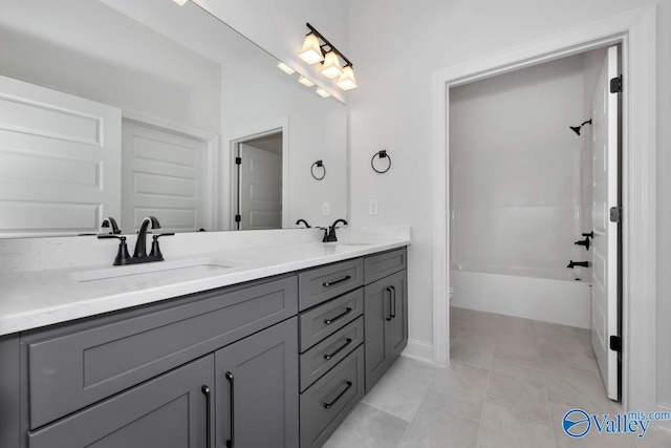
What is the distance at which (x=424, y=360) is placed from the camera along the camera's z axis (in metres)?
2.03

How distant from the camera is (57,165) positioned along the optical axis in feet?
3.09

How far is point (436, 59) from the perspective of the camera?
2.00 metres

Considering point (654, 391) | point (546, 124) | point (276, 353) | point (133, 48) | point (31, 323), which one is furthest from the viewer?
point (546, 124)

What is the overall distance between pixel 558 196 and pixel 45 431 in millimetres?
3963

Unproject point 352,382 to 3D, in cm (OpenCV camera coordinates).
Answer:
(8, 77, 139)

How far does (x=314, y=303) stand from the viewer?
114 centimetres

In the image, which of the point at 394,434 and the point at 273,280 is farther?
the point at 394,434

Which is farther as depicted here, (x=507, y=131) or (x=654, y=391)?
(x=507, y=131)

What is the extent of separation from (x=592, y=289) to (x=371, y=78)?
236 cm

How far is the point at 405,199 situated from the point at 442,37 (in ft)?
3.74

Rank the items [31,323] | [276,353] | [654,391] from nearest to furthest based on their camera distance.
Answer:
[31,323] < [276,353] < [654,391]

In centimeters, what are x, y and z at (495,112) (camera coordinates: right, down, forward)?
(191, -133, 342)

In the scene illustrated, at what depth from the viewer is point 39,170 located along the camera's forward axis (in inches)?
35.9

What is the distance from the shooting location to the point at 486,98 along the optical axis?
3445 mm

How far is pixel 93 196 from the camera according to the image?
1.03 meters

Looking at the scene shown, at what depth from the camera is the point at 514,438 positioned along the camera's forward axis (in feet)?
4.29

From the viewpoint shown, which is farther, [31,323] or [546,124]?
[546,124]

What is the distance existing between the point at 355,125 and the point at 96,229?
187 centimetres

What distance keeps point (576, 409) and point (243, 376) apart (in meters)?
1.73

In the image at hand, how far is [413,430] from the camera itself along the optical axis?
1.36m

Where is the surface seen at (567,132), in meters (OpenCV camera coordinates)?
(2.47, -0.97, 3.05)

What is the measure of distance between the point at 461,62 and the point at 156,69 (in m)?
1.79
